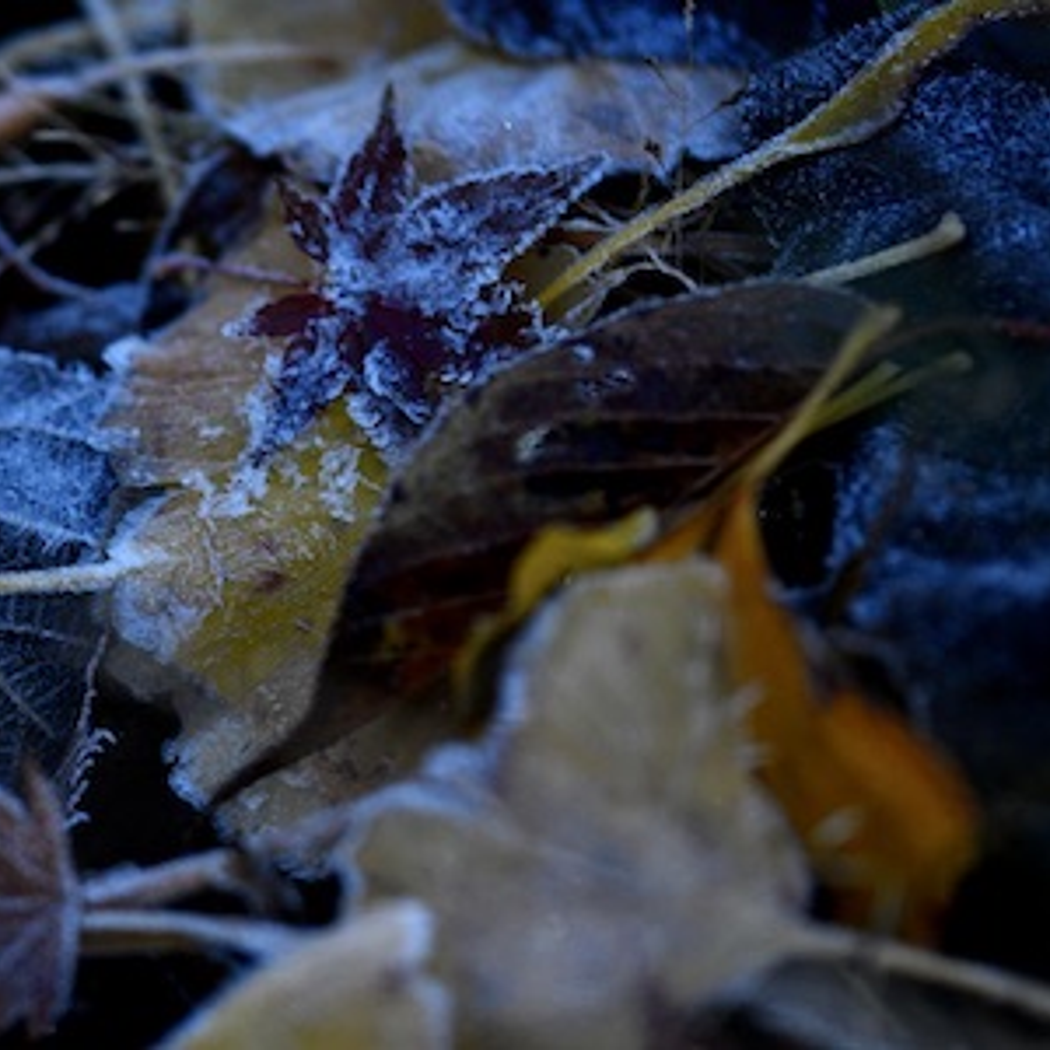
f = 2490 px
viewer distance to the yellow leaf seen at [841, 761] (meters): 0.22
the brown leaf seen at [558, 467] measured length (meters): 0.08
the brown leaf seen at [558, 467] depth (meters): 0.25
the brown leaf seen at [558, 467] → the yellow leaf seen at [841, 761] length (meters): 0.04
